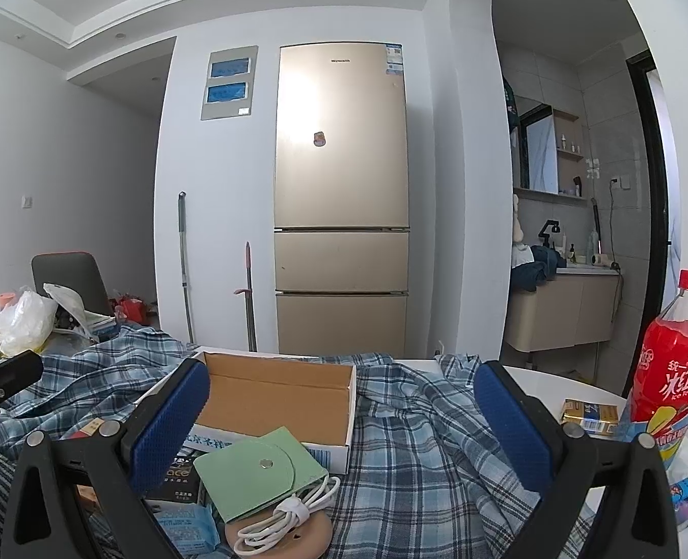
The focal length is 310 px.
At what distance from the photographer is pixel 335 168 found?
1141mm

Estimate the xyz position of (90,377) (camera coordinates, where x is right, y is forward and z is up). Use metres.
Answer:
(-0.362, 0.324, -0.145)

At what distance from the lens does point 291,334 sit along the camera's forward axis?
4.092ft

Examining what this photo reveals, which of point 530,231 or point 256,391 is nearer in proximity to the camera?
point 256,391

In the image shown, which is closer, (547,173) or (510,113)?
(510,113)

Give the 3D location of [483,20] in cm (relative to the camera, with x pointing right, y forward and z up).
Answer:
(71.8, 105.4, 130.6)

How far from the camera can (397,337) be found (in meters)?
1.240

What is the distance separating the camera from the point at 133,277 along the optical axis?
3.004 m

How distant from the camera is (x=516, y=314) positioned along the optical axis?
52.71 inches

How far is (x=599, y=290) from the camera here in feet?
4.036

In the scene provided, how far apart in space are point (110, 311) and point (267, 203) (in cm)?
100.8

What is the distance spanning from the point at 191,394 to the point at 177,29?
2545 mm

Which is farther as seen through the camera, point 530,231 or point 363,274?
point 530,231

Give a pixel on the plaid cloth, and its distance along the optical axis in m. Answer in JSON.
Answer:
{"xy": [417, 440], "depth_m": 0.318}

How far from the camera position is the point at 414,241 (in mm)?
1701

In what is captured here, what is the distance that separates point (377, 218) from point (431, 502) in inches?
41.03

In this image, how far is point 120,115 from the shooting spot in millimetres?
2423

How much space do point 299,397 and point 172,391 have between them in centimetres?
35.3
